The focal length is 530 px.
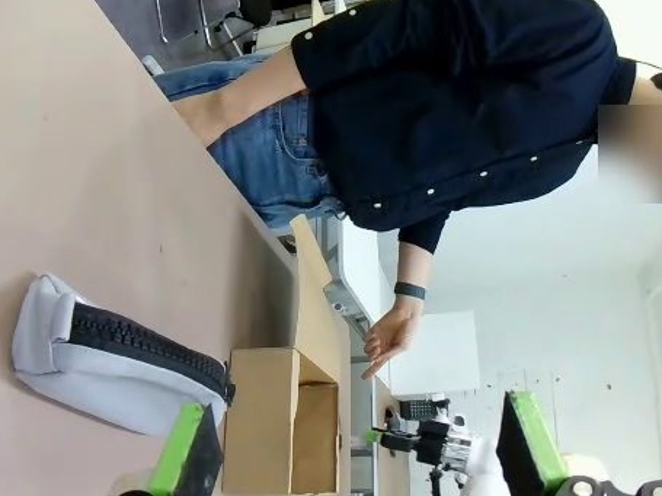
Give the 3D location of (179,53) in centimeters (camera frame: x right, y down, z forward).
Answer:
(-74.6, -96.6, 241.5)

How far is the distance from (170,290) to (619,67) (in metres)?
0.767

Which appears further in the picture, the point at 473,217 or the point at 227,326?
the point at 473,217

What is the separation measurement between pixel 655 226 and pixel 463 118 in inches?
102.51

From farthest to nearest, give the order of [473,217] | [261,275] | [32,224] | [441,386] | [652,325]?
[652,325], [473,217], [441,386], [261,275], [32,224]

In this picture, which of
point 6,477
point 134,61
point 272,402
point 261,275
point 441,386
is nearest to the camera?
point 6,477

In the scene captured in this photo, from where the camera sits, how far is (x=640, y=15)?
226.3 cm

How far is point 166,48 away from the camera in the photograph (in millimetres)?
2289

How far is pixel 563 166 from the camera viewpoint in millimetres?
841

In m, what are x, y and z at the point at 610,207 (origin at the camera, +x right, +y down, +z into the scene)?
(1.535, -0.223, 2.614)

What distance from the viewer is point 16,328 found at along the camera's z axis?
0.303 metres

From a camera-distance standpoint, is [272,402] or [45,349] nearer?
[45,349]

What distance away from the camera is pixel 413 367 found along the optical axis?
8.122ft

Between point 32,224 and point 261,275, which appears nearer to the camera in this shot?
point 32,224

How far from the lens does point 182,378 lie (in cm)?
37.2

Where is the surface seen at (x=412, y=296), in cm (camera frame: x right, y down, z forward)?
(16.8, 9.9, 107.6)

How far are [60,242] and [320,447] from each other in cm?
56.9

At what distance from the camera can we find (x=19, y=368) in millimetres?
299

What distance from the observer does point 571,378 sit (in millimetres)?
3262

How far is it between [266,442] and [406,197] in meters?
0.461

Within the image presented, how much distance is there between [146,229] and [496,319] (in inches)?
132.21

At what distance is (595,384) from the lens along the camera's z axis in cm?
319.7

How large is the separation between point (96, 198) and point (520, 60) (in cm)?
60.8
